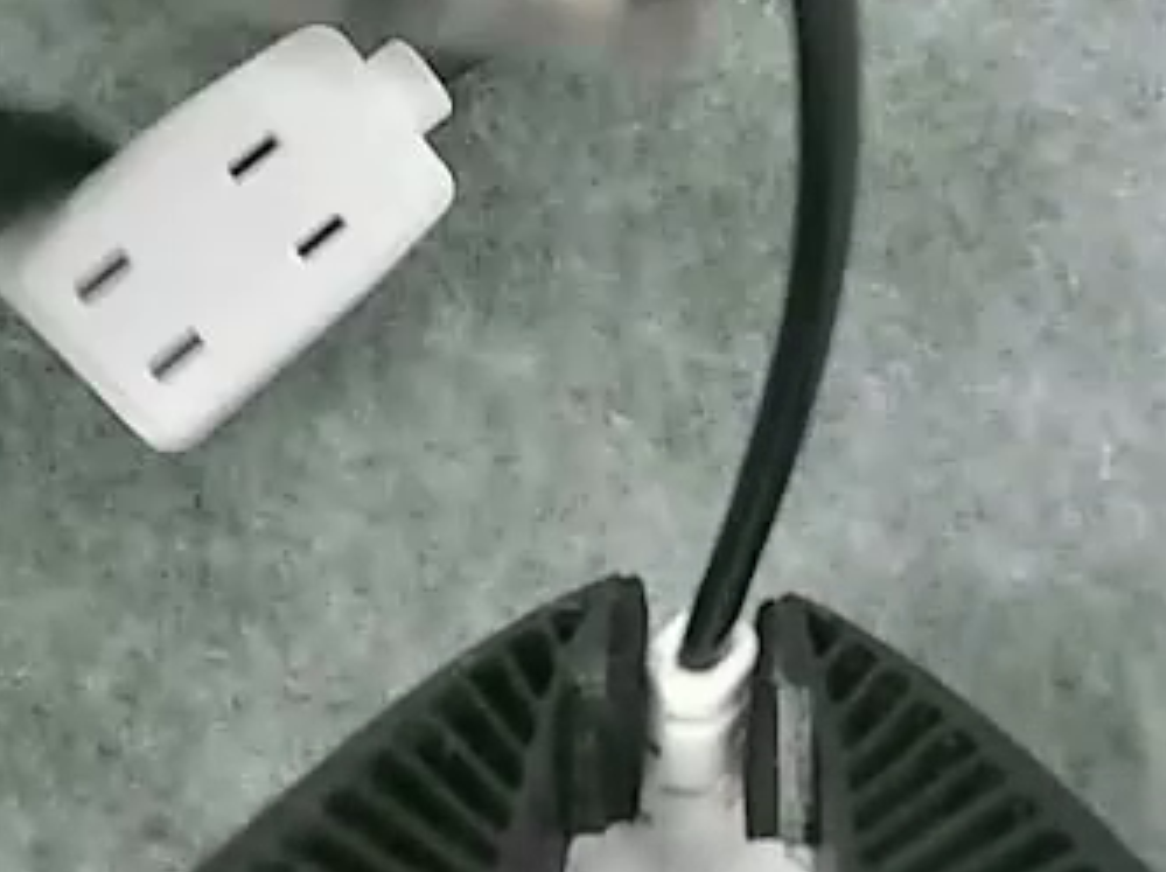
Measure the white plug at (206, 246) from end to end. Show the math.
Actual size ≈ 5.5 cm
Opposite edges: (71, 363), (421, 61)
Apparent size = √((421 - 71)² + (363 - 61)²) = 462 px
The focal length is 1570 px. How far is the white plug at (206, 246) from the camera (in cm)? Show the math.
Depth = focal length × actual size / apparent size = 1570 × 5.5 / 462 = 18.7 cm
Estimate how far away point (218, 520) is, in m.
0.20
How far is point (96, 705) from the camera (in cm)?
19.9
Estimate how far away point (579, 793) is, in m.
0.11
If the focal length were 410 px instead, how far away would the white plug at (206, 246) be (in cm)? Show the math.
Depth = focal length × actual size / apparent size = 410 × 5.5 / 462 = 4.9 cm
